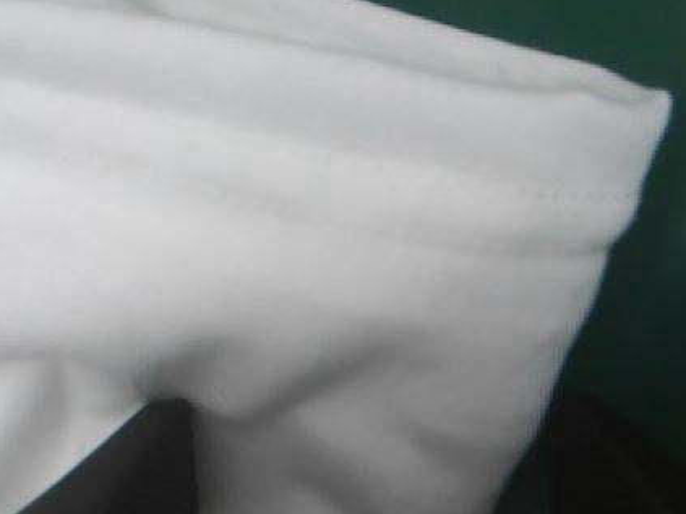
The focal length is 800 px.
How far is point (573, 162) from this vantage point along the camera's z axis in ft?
0.35

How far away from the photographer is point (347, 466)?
4.75 inches

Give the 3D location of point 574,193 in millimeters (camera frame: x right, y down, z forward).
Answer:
(31, -8, 107)

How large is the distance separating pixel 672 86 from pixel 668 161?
1.0 cm

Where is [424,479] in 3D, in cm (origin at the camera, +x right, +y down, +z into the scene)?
(1.2, 3.3, 11.9)

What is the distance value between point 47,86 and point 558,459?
94 mm

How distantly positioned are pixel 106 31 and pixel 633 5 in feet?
0.25

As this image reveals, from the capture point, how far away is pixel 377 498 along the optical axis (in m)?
0.12

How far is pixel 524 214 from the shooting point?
4.22 inches

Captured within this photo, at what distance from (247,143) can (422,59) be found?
0.03 meters

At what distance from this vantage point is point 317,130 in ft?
0.37

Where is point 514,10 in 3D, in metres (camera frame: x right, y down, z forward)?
(0.026, -0.037, 0.120)

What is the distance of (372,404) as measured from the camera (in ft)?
0.39

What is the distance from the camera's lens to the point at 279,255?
0.374 feet

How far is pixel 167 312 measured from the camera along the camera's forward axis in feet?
0.39

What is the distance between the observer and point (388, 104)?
0.11 meters

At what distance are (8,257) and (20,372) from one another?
0.02 meters

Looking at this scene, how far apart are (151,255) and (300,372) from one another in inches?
1.09
